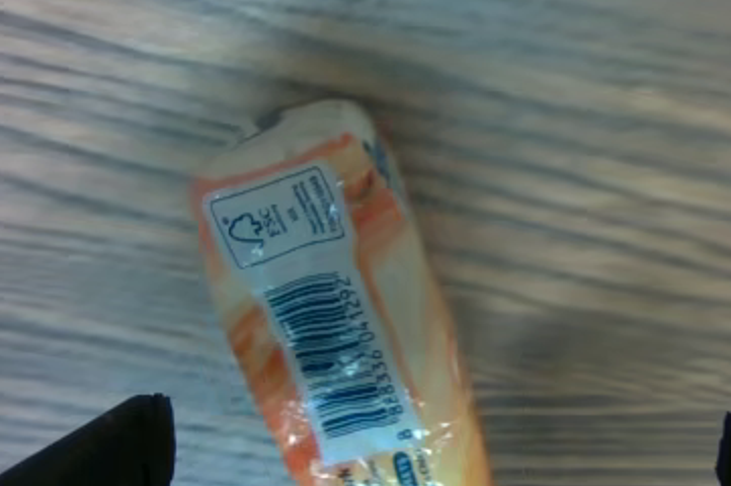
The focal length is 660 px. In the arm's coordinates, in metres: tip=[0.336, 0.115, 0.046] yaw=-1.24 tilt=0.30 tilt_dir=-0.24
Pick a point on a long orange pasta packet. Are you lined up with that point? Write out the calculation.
Long orange pasta packet: at (325, 288)
Spot straight below the gripper: (437, 391)
Offset right in the image ≈ -0.017 m
Offset up in the image ≈ 0.018 m
Image right, in the arm's axes = (cos(yaw), sin(yaw)) = (cos(-1.24), sin(-1.24)) = (0.325, -0.946)
Image up, in the arm's axes = (-sin(yaw), cos(yaw)) = (0.946, 0.325)
Move = offset right × image right + offset up × image up = -0.017 × (0.325, -0.946) + 0.018 × (0.946, 0.325) = (0.012, 0.022) m
Goal = tip + move = (0.336, 0.115) + (0.012, 0.022) = (0.348, 0.137) m
Length of the move = √(0.012² + 0.022²) = 0.025 m
Lined up (within 0.02 m)? 0.025 ≥ 0.02, so no
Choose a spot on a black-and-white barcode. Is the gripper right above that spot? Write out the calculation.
Black-and-white barcode: at (357, 401)
Spot straight below the gripper: (437, 391)
Offset right in the image ≈ -0.013 m
Offset up in the image ≈ 0.000 m
Image right, in the arm's axes = (cos(yaw), sin(yaw)) = (cos(-1.24), sin(-1.24)) = (0.325, -0.946)
Image up, in the arm's axes = (-sin(yaw), cos(yaw)) = (0.946, 0.325)
Move = offset right × image right + offset up × image up = -0.013 × (0.325, -0.946) + 0.000 × (0.946, 0.325) = (-0.004, 0.012) m
Goal = tip + move = (0.336, 0.115) + (-0.004, 0.012) = (0.332, 0.127) m
Length of the move = √((-0.004)² + 0.012²) = 0.013 m
Lined up (within 0.02 m)? 0.013 < 0.02, so yes
